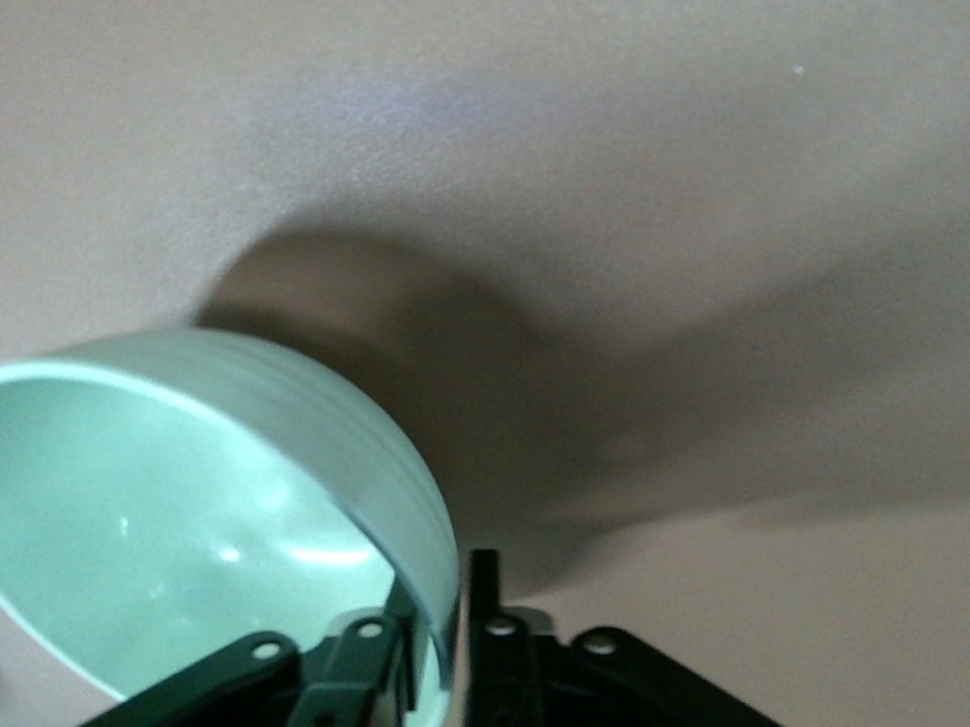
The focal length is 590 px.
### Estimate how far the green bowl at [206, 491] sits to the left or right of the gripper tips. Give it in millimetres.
Best guess: 76 millimetres left.

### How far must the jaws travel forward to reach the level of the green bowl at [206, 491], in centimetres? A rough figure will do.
About 2 centimetres.

